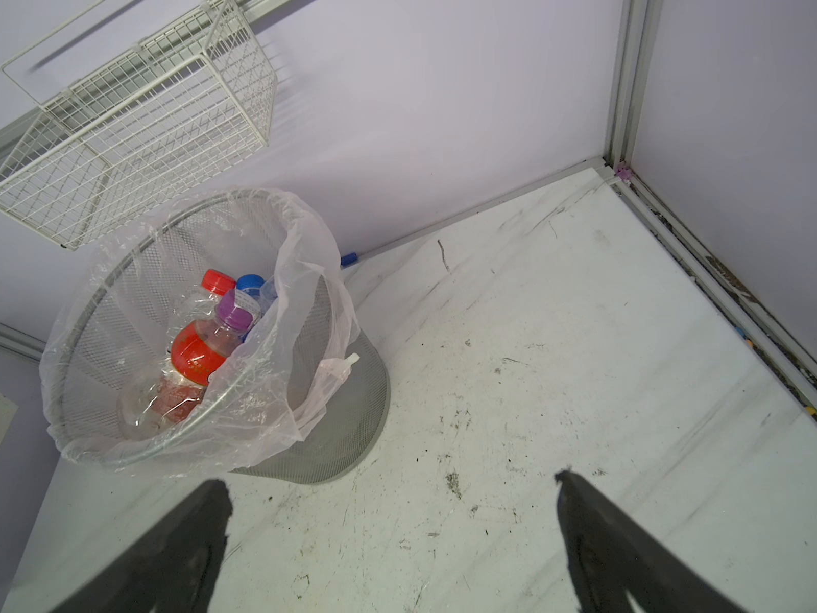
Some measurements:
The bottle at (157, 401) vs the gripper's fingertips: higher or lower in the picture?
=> higher
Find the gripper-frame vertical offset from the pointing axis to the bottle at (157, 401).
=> 171mm down
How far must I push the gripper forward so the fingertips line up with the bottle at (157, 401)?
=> 222mm
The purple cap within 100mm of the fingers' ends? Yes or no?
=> no
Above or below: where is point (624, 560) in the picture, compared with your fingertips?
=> below
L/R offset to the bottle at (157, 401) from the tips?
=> 244mm to the left
